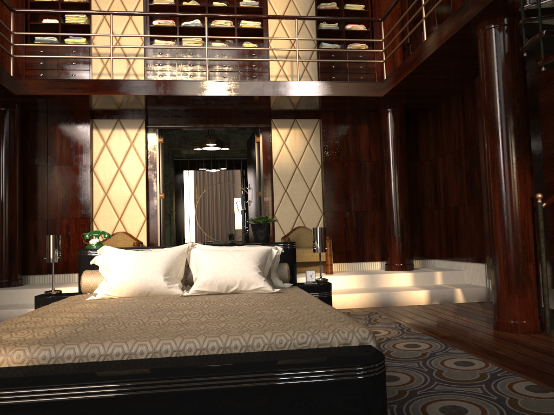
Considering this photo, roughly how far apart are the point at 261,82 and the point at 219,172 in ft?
9.04

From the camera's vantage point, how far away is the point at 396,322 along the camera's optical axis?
148 inches

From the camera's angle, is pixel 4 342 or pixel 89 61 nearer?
pixel 4 342

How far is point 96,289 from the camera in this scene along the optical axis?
2.99m

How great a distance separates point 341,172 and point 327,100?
916mm

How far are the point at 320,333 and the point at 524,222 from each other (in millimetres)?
2295

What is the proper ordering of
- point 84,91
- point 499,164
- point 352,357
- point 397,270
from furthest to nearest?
1. point 397,270
2. point 84,91
3. point 499,164
4. point 352,357

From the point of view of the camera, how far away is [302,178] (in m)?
5.83

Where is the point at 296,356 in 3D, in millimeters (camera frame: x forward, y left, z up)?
(1465, -60, -455)

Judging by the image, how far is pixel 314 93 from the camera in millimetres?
5150

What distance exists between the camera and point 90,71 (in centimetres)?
568

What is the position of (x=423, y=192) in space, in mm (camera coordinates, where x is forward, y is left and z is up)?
(5901, -1800, 183)

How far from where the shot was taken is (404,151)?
553 cm

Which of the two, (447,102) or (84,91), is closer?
(84,91)

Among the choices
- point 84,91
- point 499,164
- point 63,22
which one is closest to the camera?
point 499,164

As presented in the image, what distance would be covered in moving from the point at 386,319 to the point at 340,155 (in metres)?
2.47

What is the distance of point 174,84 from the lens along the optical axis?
4975 millimetres

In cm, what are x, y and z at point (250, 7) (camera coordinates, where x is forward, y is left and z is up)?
(605, 33, 252)

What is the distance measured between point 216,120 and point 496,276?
3734 millimetres

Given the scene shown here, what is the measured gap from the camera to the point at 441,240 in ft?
18.7

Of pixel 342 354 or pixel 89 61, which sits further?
pixel 89 61

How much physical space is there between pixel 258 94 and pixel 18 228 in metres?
2.89

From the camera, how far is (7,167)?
196 inches
